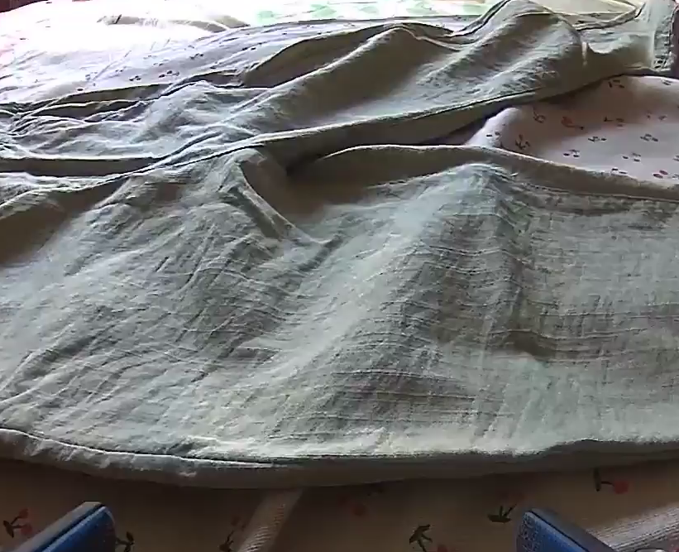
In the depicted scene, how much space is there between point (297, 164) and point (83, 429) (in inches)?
7.82

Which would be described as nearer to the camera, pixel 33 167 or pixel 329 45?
pixel 33 167

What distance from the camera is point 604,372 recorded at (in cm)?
20.6

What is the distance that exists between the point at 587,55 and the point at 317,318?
1.065 feet

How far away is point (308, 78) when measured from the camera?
42.5cm

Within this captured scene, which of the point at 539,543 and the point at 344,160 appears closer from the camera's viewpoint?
the point at 539,543

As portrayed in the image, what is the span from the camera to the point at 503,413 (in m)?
0.189

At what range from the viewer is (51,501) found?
177mm

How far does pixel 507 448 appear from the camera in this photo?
0.172 m

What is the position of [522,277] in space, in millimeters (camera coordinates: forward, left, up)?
(240, -73, 1)

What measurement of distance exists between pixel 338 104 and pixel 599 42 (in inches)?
11.06

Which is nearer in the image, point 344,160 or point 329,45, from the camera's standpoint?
point 344,160

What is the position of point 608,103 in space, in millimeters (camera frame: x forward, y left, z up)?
(410, -195, 132)

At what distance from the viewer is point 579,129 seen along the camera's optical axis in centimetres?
39.3

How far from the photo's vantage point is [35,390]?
7.56 inches

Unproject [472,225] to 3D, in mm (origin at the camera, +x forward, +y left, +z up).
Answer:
(260, -57, 22)

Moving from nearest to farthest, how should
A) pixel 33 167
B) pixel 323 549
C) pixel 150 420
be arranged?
pixel 323 549 < pixel 150 420 < pixel 33 167

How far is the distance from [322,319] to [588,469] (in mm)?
112

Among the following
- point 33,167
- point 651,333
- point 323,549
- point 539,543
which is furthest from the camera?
point 33,167

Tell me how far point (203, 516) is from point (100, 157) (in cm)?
27.5

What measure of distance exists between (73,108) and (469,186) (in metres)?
0.350

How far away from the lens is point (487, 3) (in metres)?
0.689

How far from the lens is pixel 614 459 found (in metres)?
0.171
